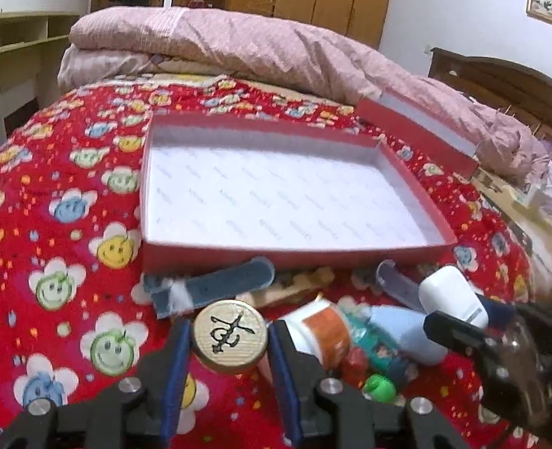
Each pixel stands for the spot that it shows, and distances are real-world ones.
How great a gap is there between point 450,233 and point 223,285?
231 mm

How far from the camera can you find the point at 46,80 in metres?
1.52

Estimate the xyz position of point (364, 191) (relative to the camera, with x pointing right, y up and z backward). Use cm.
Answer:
(9.8, 3.7, -32.7)

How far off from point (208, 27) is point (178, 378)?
91.4cm

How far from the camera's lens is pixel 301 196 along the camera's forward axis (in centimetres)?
28.5

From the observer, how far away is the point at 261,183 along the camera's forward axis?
0.926ft

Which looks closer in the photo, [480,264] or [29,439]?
[29,439]

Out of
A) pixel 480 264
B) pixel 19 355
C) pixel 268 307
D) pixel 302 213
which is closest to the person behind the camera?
pixel 19 355

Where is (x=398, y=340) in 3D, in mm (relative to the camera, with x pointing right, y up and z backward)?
(87, -77, -187)

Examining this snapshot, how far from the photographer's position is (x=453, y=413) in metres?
0.17

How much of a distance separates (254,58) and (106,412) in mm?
852

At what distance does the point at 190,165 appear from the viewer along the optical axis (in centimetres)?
27.4

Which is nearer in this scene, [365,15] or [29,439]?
[29,439]

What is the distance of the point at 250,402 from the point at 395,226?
22.6 centimetres

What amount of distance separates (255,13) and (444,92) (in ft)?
7.44

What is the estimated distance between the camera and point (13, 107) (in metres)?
1.28

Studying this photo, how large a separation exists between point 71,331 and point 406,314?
9.02 inches

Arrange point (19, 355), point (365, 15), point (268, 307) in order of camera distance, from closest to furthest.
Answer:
point (19, 355)
point (268, 307)
point (365, 15)

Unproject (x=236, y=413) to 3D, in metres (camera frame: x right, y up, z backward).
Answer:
(-0.018, -0.102, -0.140)

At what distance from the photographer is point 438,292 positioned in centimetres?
17.1

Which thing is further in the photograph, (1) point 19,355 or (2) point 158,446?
(1) point 19,355

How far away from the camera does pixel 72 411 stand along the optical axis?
5.5 cm

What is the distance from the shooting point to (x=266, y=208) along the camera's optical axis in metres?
0.26
